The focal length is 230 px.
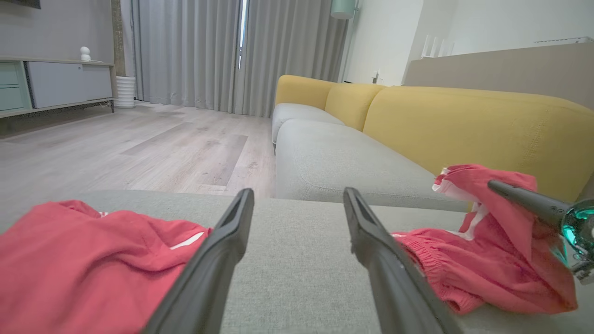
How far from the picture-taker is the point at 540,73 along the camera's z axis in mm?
823

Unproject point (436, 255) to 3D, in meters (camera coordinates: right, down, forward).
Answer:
(0.145, 0.082, 0.233)

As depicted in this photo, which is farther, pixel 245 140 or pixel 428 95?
pixel 245 140

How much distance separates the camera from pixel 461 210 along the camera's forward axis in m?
0.68

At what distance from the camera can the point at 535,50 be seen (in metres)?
0.84

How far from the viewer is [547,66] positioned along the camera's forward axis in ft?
2.62

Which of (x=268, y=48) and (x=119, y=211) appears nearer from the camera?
(x=119, y=211)

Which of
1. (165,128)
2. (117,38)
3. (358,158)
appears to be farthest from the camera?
(117,38)

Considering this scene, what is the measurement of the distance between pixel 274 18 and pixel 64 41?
2339 mm

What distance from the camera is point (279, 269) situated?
25.1 cm

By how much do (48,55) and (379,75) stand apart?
295.2 cm

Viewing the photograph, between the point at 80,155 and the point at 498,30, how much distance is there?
8.476 feet

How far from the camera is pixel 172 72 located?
3164 mm

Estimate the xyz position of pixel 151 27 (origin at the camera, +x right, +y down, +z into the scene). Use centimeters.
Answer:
(-194.1, -200.7, 293.2)

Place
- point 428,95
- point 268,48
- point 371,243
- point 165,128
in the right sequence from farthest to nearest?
point 268,48 > point 165,128 > point 428,95 > point 371,243

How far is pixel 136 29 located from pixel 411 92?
357.2 cm

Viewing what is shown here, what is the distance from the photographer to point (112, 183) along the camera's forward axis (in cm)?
107.7

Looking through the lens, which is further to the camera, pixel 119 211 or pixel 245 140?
pixel 245 140

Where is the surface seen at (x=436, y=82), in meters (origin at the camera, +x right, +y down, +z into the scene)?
(0.877, -0.599, 1.400)

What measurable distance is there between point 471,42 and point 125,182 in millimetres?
2238

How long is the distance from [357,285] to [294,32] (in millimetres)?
3635

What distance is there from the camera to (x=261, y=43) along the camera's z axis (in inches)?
124.74

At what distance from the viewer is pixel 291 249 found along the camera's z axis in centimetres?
28.4
